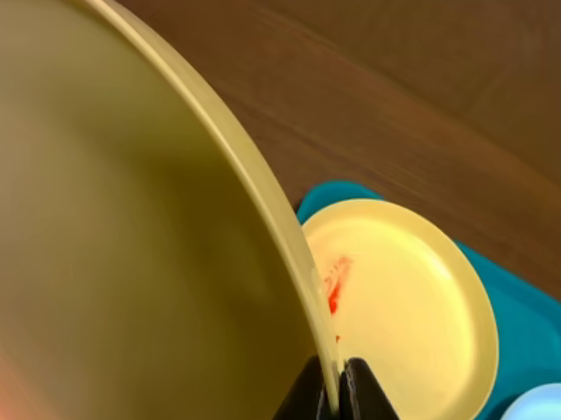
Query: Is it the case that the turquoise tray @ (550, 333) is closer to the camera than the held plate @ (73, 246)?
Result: no
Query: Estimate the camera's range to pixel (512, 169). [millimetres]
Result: 524 millimetres
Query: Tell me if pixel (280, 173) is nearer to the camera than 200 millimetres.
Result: no
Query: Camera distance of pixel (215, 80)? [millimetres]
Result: 418 millimetres
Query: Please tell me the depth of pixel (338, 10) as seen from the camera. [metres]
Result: 0.496 metres
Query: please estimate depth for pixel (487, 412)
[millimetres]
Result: 330 millimetres
